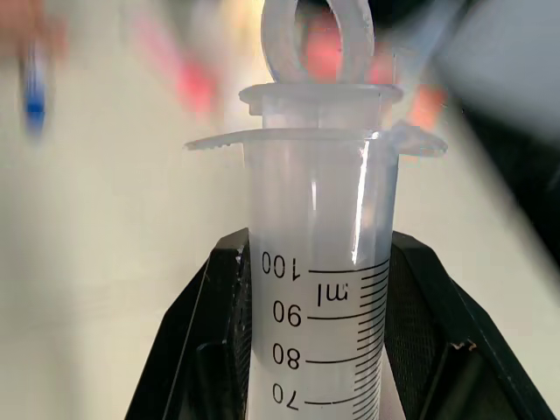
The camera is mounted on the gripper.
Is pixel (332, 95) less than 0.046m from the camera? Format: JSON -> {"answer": false}
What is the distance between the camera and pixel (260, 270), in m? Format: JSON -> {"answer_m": 0.079}
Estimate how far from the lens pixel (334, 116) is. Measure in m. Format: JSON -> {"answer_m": 0.072}
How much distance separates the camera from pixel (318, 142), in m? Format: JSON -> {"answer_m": 0.069}
